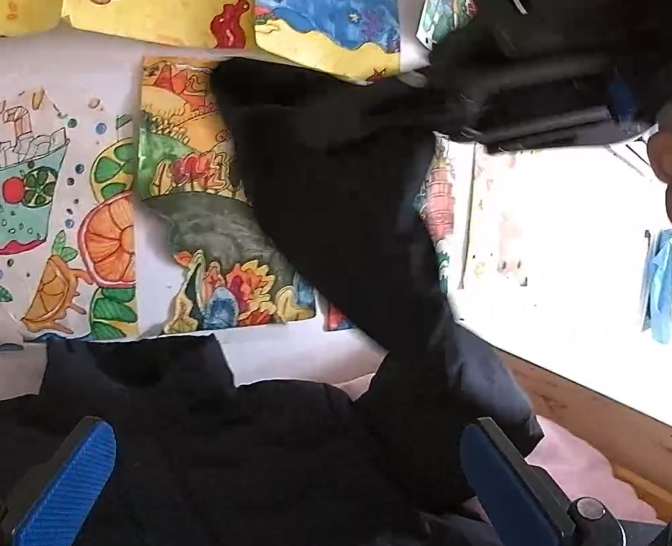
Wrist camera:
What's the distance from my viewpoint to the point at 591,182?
I'd say 100.8 centimeters.
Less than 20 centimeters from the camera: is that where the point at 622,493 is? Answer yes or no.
no
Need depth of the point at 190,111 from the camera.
Depth: 46.2 centimeters.
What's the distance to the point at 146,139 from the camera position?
It's about 43.8 centimeters away.
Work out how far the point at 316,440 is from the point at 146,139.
I get 39.7 centimeters.
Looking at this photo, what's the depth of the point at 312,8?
Maybe 50.4 centimeters.
